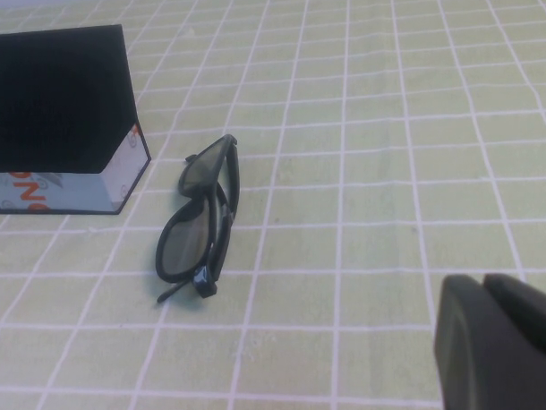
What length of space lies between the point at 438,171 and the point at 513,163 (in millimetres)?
50

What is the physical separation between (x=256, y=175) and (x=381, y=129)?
10.8 centimetres

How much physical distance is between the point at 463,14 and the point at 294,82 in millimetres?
206

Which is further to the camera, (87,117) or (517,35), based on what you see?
(517,35)

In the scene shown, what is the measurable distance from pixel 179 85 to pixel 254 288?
0.293 meters

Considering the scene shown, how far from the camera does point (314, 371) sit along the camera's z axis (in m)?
0.272

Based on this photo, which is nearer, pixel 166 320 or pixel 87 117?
pixel 166 320

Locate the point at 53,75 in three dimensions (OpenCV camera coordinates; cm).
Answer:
(-15.8, -9.3, 39.6)

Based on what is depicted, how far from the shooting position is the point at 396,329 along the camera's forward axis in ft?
0.930

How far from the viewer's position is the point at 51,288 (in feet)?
1.135

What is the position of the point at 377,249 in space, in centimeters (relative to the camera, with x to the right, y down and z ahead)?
(6.4, 2.7, 33.1)

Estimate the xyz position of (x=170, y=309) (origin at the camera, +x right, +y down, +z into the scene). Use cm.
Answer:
(-6.0, 6.1, 31.7)

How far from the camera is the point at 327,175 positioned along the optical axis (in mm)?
395

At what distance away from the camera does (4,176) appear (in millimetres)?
394

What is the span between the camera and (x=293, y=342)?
287 mm

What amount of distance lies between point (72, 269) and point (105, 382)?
0.098 metres

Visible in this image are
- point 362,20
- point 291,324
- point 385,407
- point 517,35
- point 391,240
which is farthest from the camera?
point 362,20

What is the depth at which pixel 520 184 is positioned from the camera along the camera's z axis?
357 mm

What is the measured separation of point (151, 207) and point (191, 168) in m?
0.041

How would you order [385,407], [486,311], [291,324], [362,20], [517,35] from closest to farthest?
1. [486,311]
2. [385,407]
3. [291,324]
4. [517,35]
5. [362,20]

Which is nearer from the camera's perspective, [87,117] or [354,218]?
[354,218]

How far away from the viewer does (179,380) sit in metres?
0.279

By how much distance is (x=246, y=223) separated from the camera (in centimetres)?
36.7
